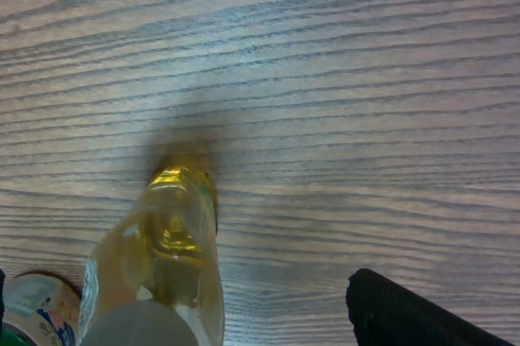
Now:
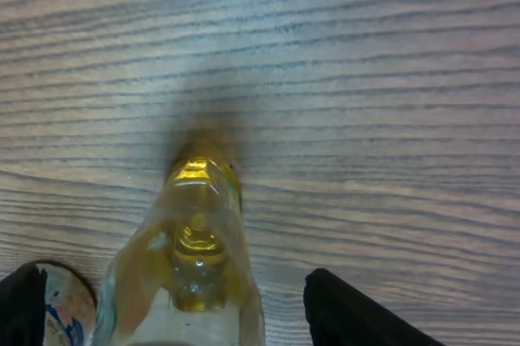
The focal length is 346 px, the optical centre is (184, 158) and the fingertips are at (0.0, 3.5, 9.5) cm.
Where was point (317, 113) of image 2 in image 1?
[281, 123]
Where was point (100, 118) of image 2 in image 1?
[86, 135]
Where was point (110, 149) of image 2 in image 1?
[95, 163]
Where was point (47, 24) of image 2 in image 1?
[36, 53]
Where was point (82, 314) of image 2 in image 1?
[73, 319]
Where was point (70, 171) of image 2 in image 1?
[59, 185]
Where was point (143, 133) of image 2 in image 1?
[125, 147]
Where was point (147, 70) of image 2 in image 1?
[127, 91]
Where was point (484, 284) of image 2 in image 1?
[440, 272]
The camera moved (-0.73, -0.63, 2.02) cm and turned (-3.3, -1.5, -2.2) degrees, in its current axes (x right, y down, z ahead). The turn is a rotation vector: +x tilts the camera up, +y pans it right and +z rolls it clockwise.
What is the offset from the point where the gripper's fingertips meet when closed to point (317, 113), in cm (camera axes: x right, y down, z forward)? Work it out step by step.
In image 1: (281, 123)
Lens distortion: small
Corrected for the turn = (281, 123) rotated by (3.3, 1.5, 2.2) degrees = (293, 106)
Parallax in x = 293 - 317 = -24 px
Pixels from centre = 293 - 184 = 109 px
Depth = (focal length × move right - pixels from centre × move ahead) / parallax = (346 × (-0.73) - 109 × 2.02) / (-24) = (-252.58 - 220.18) / (-24) = -472.76 / (-24) = 19.7 cm
Right of the camera = (x - centre x) × depth / focal length = (317 - 184) × 19.7 / 346 = 7.6 cm
Down from the camera = (y - centre y) × depth / focal length = (113 - 158) × 19.7 / 346 = -2.6 cm
Offset = (right, down, depth) - fingertips = (7.6, -2.6, 19.7) - (0.0, 3.5, 9.5) = (7.6, -6.1, 10.2) cm
Between the fingers? no
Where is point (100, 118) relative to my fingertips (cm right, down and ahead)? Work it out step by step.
In image 1: (86, 135)
Lens distortion: small
Corrected for the turn = (86, 135) rotated by (3.3, 1.5, 2.2) degrees = (97, 112)
Parallax in y = 112 - 118 = -6 px, too small to triangulate
Estimated depth ≈ 20.5 cm
Right of the camera = (x - centre x) × depth / focal length = (100 - 184) × 20.5 / 346 = -5.0 cm
Down from the camera = (y - centre y) × depth / focal length = (118 - 158) × 20.5 / 346 = -2.4 cm
Offset = (right, down, depth) - fingertips = (-5.0, -2.4, 20.5) - (0.0, 3.5, 9.5) = (-5.0, -5.9, 11.0) cm
Between the fingers? no
